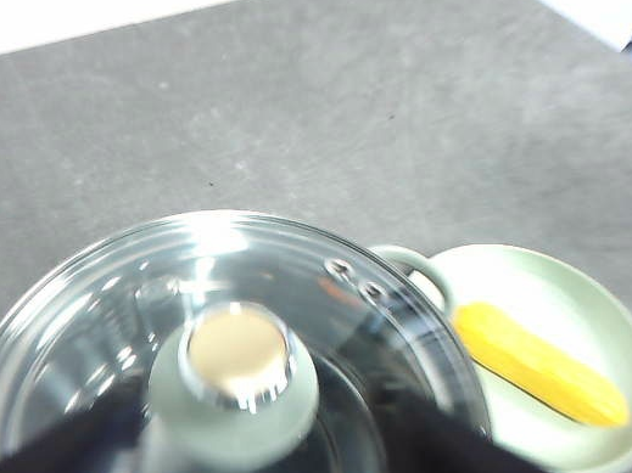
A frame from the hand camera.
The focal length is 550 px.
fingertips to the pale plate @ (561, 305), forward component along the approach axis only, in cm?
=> The pale plate @ (561, 305) is 32.4 centimeters ahead.
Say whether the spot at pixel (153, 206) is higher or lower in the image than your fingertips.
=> The spot at pixel (153, 206) is higher in the image.
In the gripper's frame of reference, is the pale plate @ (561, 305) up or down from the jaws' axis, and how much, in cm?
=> You'd move 11.9 centimeters down.
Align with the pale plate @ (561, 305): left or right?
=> Right, I think.
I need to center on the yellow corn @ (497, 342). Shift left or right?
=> Right!
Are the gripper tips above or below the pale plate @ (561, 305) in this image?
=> The gripper tips appear below the pale plate @ (561, 305) in the image.
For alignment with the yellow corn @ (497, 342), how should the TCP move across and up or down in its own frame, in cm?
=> Shift 17.5 centimeters right and 11.6 centimeters down.
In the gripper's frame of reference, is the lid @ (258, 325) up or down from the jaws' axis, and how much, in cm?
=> It's 2.2 centimeters down.
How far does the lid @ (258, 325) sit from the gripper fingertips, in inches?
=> 3.3 inches from the fingertips.
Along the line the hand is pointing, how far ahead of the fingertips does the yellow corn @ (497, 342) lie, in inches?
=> Around 9.8 inches to go.
